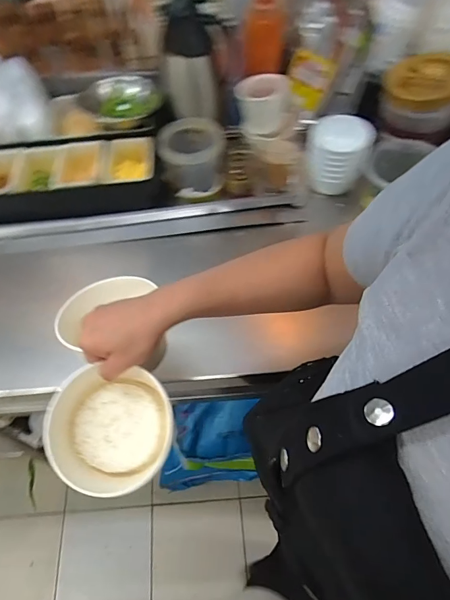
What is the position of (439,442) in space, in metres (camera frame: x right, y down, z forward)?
(0.106, 0.071, 0.187)

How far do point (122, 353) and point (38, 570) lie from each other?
1187 millimetres

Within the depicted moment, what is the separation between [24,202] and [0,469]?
3.144 feet

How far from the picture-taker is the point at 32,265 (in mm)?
791

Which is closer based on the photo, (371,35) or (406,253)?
(406,253)

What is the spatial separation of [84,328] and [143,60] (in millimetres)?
685

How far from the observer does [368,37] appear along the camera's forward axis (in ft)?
2.496

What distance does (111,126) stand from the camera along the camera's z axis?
0.791 meters

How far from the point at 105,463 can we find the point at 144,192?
0.528 meters

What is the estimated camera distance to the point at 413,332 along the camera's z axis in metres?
0.211

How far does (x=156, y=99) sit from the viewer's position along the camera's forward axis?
83.0 centimetres

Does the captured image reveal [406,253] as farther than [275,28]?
No

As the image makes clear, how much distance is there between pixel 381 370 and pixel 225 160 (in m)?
0.674

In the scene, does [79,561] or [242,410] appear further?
[79,561]

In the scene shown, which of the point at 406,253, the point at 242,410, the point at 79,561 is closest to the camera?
the point at 406,253

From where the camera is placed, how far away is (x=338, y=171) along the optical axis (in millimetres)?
756

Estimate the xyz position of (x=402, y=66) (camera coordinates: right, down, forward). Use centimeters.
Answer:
(33.1, -43.3, 76.8)

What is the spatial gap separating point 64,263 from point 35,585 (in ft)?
3.411

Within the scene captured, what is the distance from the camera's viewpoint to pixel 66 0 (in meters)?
0.739

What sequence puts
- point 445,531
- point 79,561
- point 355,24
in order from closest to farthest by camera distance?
point 445,531 < point 355,24 < point 79,561

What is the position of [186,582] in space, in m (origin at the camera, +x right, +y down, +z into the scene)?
(-0.118, 0.866, 1.095)

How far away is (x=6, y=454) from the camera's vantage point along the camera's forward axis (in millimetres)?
1175

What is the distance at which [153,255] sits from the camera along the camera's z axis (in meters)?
0.797
